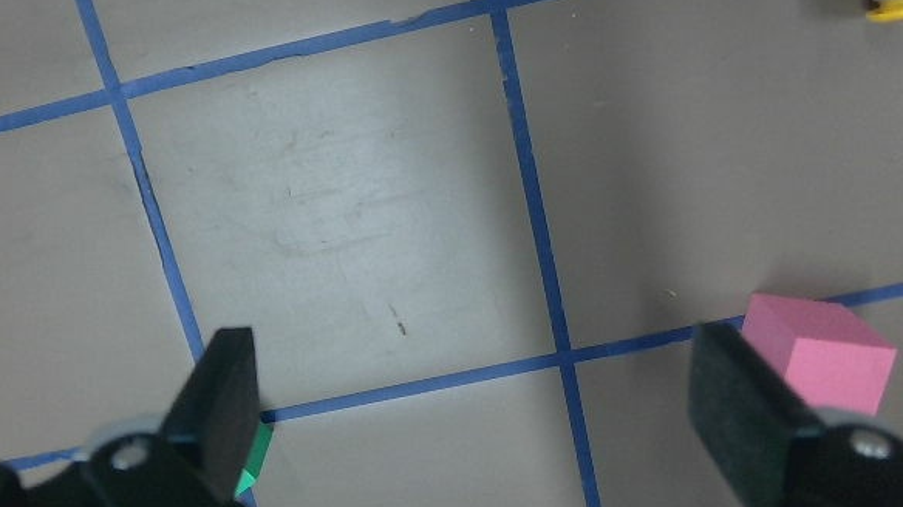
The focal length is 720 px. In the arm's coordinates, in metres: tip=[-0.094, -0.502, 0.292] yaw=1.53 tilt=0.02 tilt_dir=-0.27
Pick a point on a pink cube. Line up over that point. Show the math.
Pink cube: at (835, 362)
Where the gripper would land: (452, 118)
Offset right in the picture: about 0.217 m
Offset up in the picture: about -0.133 m
Picture right, in the arm's axes = (cos(yaw), sin(yaw)) = (cos(1.53), sin(1.53)) = (0.041, 0.999)
Picture up, in the arm's axes = (-sin(yaw), cos(yaw)) = (-0.999, 0.041)
Move = offset right * picture right + offset up * picture up = 0.217 * (0.041, 0.999) + (-0.133) * (-0.999, 0.041) = (0.142, 0.211) m
Goal = tip + move = (-0.094, -0.502) + (0.142, 0.211) = (0.048, -0.291) m
Length of the move = sqrt(0.142^2 + 0.211^2) = 0.254 m
Lined up before moving (within 0.02 m)? 0.254 >= 0.02, so no
